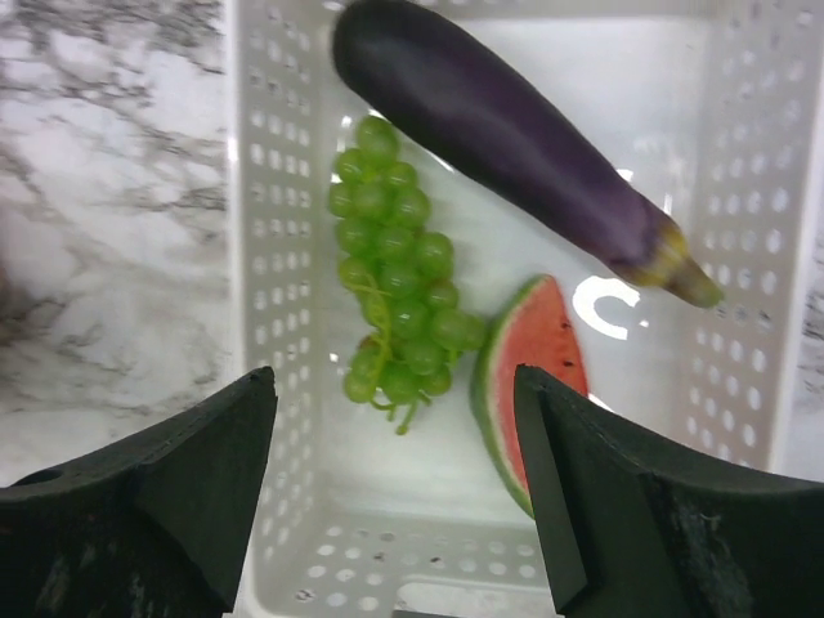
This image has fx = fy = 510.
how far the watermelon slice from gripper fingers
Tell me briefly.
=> Distance is 110 mm.
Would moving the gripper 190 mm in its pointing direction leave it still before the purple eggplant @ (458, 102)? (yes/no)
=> No
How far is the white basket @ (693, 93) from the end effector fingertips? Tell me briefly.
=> Looks like 205 mm.
